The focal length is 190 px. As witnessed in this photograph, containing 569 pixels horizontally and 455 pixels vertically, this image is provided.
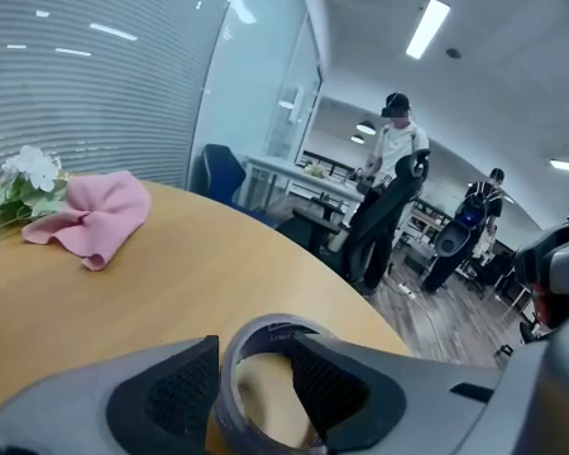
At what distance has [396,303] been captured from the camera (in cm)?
169.6

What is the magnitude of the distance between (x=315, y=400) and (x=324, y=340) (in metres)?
0.028

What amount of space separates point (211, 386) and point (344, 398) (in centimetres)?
6.6

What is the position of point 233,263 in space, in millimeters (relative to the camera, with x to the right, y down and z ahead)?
(-65, 46, 236)

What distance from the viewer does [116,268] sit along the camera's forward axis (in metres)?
0.149

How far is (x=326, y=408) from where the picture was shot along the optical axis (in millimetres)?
60

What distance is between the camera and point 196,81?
0.726m

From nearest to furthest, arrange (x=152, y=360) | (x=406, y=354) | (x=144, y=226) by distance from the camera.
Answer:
(x=152, y=360) → (x=406, y=354) → (x=144, y=226)

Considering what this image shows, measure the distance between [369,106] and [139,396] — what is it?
4.206 meters

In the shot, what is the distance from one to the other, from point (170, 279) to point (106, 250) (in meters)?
0.076

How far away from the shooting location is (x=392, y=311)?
1566mm

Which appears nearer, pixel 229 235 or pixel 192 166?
pixel 229 235

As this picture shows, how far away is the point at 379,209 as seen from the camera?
3.110 ft

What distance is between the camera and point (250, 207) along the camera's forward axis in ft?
6.951

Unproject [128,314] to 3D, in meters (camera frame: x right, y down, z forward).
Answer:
(-0.127, 0.072, 0.116)

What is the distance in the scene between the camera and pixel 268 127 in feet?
5.693

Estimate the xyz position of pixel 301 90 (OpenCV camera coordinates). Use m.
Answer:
(0.268, -1.739, 2.199)

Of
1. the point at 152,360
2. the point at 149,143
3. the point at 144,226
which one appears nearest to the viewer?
the point at 152,360

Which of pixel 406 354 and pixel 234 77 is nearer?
pixel 406 354

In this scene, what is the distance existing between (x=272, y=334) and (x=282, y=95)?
2.134m

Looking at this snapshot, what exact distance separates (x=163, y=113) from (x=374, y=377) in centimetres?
95.3

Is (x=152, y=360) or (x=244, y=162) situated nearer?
(x=152, y=360)

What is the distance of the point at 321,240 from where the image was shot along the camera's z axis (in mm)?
924
